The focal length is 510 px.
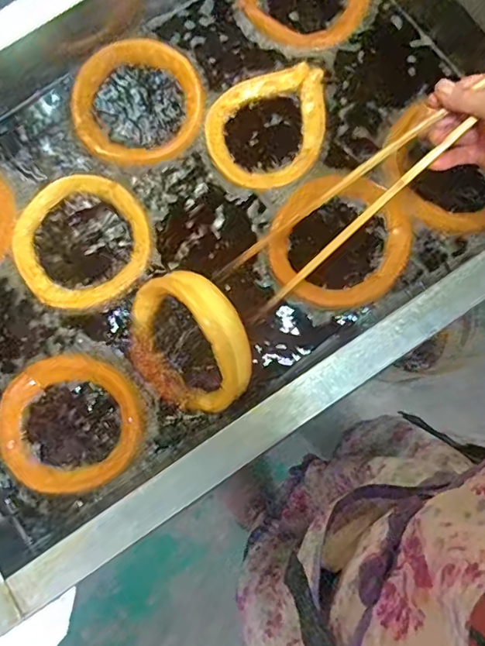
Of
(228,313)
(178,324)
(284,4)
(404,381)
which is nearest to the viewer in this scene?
(228,313)

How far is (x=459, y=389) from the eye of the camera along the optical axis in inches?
46.64

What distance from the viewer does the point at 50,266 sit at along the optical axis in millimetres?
623

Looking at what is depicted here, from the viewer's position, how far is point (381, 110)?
642 millimetres

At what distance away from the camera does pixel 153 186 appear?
2.079ft

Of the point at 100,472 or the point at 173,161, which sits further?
the point at 173,161

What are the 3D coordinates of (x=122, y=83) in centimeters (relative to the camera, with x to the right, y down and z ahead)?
(-15.6, -31.2, 66.4)

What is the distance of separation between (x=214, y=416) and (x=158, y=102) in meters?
0.405

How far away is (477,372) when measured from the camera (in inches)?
46.77

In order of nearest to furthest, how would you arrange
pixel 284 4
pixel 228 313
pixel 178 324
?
1. pixel 228 313
2. pixel 178 324
3. pixel 284 4

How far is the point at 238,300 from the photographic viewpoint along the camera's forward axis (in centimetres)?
60.2

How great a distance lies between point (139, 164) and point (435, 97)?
352 millimetres

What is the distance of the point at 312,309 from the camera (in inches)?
23.42

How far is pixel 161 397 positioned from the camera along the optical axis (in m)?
0.591

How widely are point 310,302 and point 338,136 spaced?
21.5 cm

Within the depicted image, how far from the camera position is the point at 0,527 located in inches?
21.97

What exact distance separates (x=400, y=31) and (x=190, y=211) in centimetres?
36.0

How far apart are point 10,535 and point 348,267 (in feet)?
1.587

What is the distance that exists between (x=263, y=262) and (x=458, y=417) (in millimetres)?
817

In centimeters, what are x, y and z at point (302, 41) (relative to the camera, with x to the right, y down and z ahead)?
(7.9, -36.9, 66.9)

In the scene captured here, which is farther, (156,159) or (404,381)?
(404,381)

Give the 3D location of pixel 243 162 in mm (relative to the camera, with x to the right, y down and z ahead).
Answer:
(1, -199, 633)

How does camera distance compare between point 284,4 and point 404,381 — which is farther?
point 404,381
